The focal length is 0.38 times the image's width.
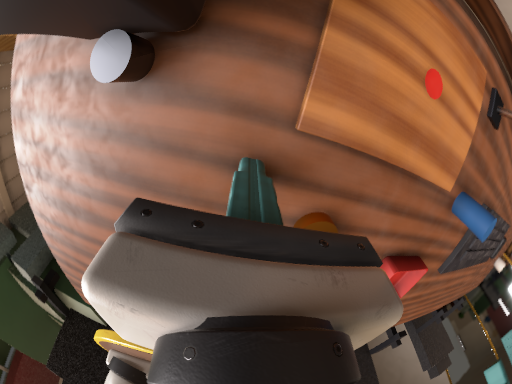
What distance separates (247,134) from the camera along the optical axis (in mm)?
168

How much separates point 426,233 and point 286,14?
15.17 inches

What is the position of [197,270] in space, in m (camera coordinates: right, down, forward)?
(-0.016, 0.022, 0.050)

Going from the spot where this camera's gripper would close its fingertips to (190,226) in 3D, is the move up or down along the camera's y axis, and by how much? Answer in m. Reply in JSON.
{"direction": "down", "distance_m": 0.033}

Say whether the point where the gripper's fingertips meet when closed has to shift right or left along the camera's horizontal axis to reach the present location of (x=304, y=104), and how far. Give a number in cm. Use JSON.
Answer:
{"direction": "right", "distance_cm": 4.6}

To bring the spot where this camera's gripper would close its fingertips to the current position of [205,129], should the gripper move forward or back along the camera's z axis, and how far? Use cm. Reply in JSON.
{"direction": "back", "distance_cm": 2.1}

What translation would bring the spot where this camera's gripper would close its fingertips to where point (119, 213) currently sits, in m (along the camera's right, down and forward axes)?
(-0.171, 0.049, 0.022)

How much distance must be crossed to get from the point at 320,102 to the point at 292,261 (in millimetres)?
135

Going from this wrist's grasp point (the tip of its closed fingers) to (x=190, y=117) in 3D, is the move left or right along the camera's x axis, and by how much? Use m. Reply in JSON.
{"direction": "left", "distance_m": 0.053}

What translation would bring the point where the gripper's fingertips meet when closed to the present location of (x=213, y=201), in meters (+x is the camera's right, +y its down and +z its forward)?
(-0.039, 0.031, 0.016)

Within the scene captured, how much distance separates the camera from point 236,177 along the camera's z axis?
0.134 m

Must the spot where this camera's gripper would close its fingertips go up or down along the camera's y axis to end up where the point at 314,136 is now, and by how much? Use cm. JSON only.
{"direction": "up", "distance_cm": 3.0}

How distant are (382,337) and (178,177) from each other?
4750 millimetres

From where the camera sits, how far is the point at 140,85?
0.138 m

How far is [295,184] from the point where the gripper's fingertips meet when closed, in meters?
0.048

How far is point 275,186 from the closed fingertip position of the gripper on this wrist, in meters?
0.031

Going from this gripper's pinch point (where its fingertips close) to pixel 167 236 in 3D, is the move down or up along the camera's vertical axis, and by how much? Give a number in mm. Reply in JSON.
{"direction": "down", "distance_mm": 36}

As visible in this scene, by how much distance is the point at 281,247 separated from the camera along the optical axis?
67mm

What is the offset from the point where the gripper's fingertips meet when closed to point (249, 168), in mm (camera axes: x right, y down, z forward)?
(0, 2, -30)

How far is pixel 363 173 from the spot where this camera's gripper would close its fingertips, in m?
0.123
